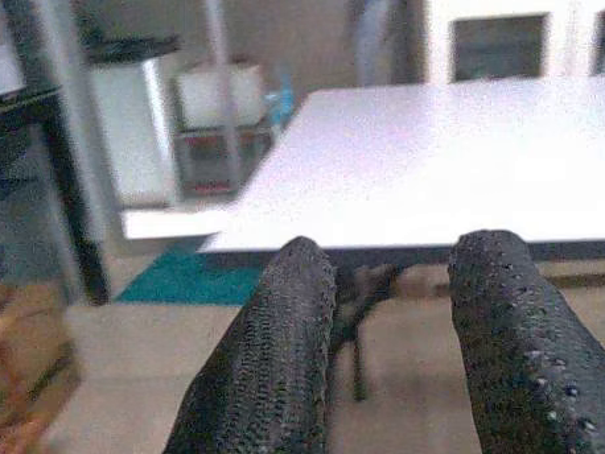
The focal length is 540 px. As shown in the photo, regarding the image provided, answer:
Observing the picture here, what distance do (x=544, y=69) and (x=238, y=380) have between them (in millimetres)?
1371

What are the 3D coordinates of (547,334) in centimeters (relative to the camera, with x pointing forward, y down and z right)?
(6.6, 1.4, 3.1)

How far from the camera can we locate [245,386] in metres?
0.064

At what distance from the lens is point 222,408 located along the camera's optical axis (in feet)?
0.204

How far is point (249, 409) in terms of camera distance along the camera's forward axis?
0.062 metres

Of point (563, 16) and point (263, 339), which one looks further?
point (563, 16)

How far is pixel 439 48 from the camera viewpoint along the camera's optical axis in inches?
48.18

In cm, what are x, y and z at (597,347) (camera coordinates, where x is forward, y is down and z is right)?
(6.6, 1.5, 3.8)

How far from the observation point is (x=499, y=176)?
1.803 feet

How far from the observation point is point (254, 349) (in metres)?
0.069

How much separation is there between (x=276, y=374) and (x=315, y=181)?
54.3 centimetres

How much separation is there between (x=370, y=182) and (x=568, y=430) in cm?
52.9

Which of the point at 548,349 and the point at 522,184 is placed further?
the point at 522,184

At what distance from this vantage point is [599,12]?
3.883 feet

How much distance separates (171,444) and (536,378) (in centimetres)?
4.3

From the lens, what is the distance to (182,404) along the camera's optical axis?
68 mm

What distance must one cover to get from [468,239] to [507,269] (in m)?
0.019

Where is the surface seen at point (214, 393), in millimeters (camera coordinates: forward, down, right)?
(64, 20, -10)

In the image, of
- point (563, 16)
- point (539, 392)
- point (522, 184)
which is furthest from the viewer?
point (563, 16)

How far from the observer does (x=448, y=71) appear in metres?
1.241

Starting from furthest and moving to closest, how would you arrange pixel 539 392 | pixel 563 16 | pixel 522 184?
pixel 563 16 > pixel 522 184 > pixel 539 392

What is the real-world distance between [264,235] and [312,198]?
8.5 cm
